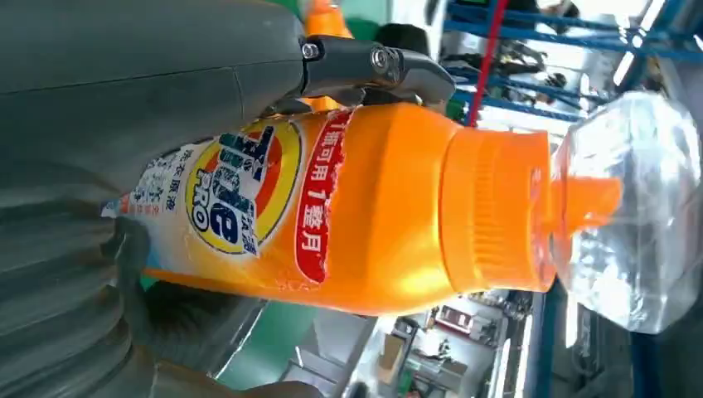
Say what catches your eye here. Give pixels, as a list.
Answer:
- bottle [373, 208]

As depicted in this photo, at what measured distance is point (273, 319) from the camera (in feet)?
2.279
